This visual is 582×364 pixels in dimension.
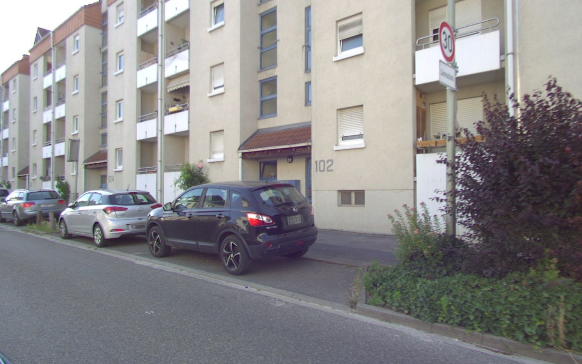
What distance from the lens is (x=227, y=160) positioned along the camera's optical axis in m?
15.3

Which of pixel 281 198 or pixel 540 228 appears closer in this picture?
pixel 540 228

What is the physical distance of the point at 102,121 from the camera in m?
26.2

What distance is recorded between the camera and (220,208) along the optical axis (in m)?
6.74

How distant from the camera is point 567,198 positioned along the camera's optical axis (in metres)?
3.90

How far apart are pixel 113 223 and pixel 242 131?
21.7ft

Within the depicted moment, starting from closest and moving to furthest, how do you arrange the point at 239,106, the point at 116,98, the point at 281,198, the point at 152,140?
the point at 281,198 < the point at 239,106 < the point at 152,140 < the point at 116,98

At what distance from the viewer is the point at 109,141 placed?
74.3 feet

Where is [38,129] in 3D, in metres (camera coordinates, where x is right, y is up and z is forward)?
(-20.98, 4.28, 31.69)

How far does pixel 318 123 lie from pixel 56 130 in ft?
84.0

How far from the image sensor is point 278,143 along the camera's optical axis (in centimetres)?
1344

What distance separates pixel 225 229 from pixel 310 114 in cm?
800

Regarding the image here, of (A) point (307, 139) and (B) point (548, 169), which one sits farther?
(A) point (307, 139)

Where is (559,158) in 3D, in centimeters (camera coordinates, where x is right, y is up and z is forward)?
(304, 26, 415)

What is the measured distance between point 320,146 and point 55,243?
8.11 m

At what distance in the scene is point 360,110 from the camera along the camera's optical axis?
11.2 m

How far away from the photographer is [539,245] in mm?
4096

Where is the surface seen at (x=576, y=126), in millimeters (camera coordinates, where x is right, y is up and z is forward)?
(3398, 643, 4367)

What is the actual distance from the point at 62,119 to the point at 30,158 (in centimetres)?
1101

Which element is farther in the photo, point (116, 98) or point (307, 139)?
point (116, 98)

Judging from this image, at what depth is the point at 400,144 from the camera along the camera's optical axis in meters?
10.3

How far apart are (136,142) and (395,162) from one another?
606 inches

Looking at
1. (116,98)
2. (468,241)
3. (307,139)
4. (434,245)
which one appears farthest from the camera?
(116,98)
